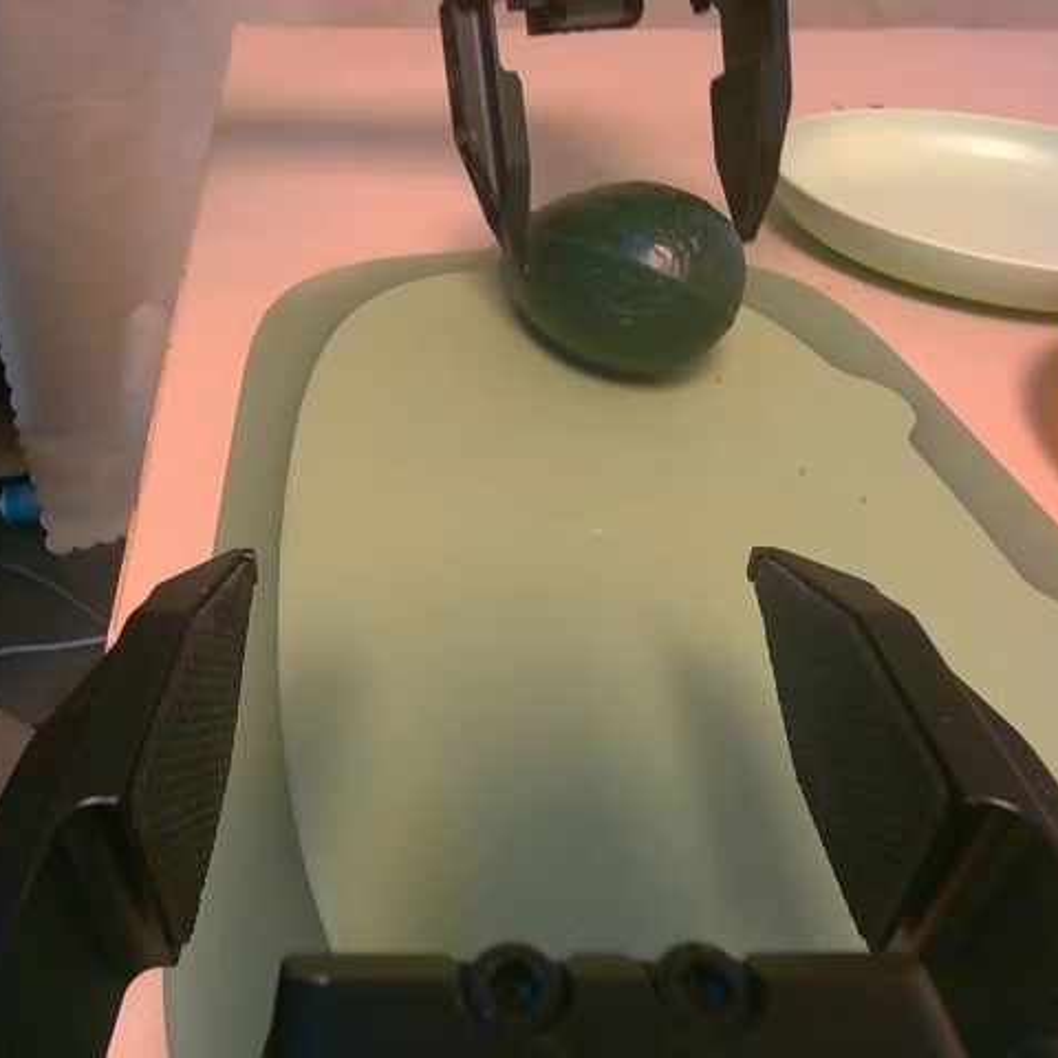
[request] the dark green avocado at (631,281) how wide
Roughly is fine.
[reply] Looks like 7 cm.
